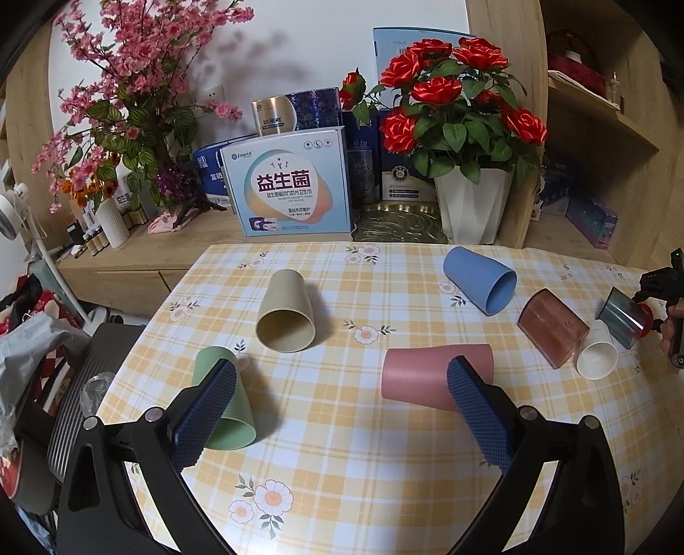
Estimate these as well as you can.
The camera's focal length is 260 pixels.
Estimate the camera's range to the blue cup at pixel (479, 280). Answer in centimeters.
Approximately 31.3cm.
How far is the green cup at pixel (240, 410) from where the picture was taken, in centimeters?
20.8cm or so.
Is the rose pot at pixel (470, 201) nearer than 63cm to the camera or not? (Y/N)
Y.
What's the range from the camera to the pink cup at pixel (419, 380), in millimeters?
Roughly 219mm from the viewpoint.
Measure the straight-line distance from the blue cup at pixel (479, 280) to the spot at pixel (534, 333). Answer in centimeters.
Straight line: 10.7cm.
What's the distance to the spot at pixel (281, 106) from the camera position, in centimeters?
Its depth is about 50.3cm.
